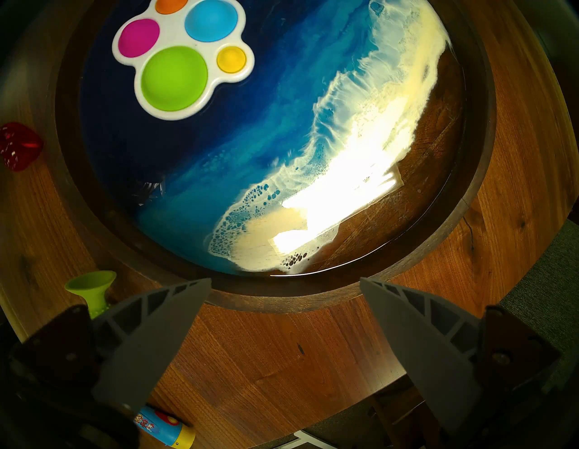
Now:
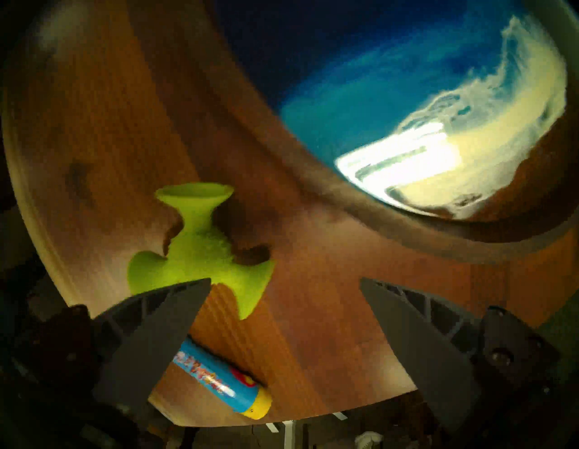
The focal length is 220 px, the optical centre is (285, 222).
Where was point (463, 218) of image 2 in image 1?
[296, 273]
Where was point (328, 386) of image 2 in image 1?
[242, 420]
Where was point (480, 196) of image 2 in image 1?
[306, 254]
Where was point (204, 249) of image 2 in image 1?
hidden
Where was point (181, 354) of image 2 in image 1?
hidden
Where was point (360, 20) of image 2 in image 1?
[182, 145]
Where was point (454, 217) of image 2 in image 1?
[288, 274]
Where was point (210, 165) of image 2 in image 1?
[103, 256]
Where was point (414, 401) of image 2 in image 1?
[389, 422]
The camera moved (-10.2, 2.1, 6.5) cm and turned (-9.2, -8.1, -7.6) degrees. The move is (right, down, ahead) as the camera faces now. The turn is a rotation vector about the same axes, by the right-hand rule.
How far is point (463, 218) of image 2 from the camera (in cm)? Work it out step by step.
Match in image 1: (296, 273)
Lens distortion: too large to triangulate
Depth ≈ 15.4 cm
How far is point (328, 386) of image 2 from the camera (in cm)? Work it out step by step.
Match in image 1: (242, 420)
Lens distortion: too large to triangulate
Depth ≈ 23.8 cm
